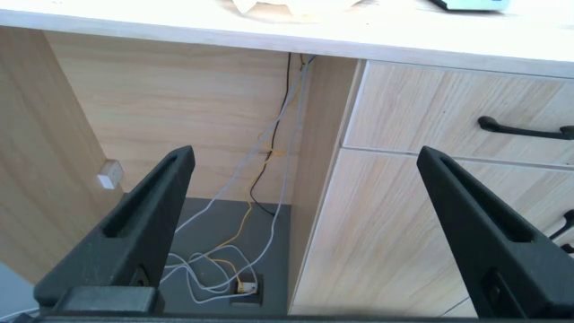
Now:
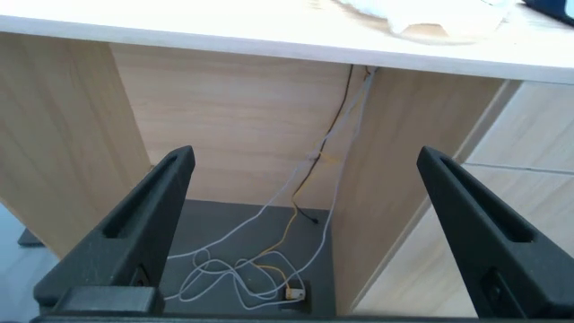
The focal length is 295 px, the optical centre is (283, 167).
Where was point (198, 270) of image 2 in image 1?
hidden
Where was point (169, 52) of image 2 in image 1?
[107, 44]
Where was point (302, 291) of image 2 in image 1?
[254, 284]
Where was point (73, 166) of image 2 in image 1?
[0, 156]
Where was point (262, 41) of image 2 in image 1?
[95, 21]
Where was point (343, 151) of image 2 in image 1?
[294, 144]
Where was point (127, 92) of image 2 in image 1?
[72, 85]
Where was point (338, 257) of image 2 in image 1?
[291, 250]
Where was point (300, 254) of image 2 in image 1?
[255, 248]
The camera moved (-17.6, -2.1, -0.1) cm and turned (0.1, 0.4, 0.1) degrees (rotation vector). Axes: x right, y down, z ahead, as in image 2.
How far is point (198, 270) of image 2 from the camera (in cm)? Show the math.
In image 1: hidden, so can't triangulate
Depth ~ 105.7 cm
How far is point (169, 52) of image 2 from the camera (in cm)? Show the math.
In image 1: (107, 44)
Lens distortion: small
With the camera's turn undone = (107, 44) rotated by (-0.1, -0.4, -0.1) degrees = (104, 44)
Parallax in x = 104 - 169 = -65 px
Pixels from centre = 104 - 283 = -179 px
Depth = (focal length * move right - pixels from centre * move ahead) / parallax = (295 * (-17.6) - (-179) * (-0.1)) / (-65) = (-5192 - 17.9) / (-65) = -5209.9 / (-65) = 80.2 cm
